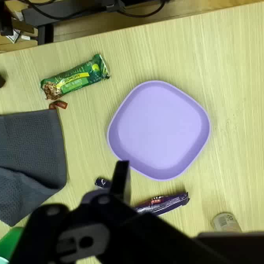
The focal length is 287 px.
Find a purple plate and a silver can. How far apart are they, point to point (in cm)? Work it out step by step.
Purple plate: pixel (159, 125), depth ≈ 58.9 cm
Silver can: pixel (226, 223), depth ≈ 61.0 cm
Gap in the image plane ≈ 25.2 cm
Depth gap = 61.0 − 58.9 = 2.1 cm
Straight-line distance = √(gap in the image plane² + depth gap²) = √(25.2² + 2.1²) = 25.3 cm
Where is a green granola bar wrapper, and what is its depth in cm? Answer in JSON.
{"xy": [74, 78], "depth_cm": 53.5}
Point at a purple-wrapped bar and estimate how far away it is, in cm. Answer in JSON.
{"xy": [164, 203], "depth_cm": 61.0}
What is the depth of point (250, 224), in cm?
65.5
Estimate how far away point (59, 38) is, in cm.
124.6
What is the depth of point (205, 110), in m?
0.554
